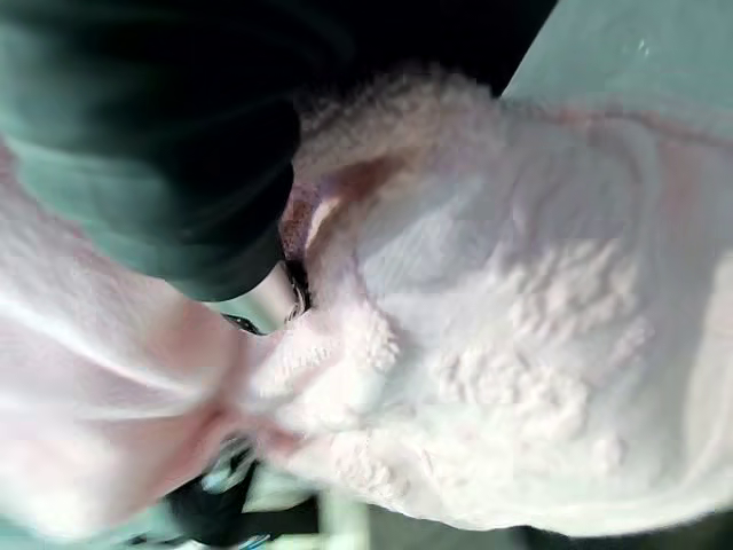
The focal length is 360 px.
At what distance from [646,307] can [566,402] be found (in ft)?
0.117

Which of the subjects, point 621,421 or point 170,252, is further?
point 621,421

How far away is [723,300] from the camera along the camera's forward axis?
0.337 ft

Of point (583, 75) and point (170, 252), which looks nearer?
point (170, 252)

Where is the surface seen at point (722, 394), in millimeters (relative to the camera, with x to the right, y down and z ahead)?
(110, 30, 104)

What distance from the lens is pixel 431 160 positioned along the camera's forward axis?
0.092 m

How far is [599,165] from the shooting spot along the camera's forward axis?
101 millimetres

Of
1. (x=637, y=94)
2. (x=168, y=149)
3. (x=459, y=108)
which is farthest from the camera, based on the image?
(x=637, y=94)

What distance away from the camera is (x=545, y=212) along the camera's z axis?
98mm

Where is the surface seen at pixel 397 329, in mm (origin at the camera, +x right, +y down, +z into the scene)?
(14, 10, 102)

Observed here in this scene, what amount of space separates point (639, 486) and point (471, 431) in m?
0.056

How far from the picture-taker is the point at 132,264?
68mm

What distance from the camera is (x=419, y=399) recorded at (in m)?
0.117

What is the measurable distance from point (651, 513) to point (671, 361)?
0.190 ft

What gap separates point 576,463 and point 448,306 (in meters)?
0.071

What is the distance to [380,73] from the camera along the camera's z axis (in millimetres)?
81

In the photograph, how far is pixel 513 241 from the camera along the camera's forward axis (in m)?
0.099

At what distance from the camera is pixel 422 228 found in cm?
9.7

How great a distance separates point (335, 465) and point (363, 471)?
0.012m

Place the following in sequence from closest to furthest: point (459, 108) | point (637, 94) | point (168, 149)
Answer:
point (168, 149), point (459, 108), point (637, 94)

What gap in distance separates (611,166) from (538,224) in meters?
0.028

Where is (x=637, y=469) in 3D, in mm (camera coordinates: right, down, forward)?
(91, 56, 113)
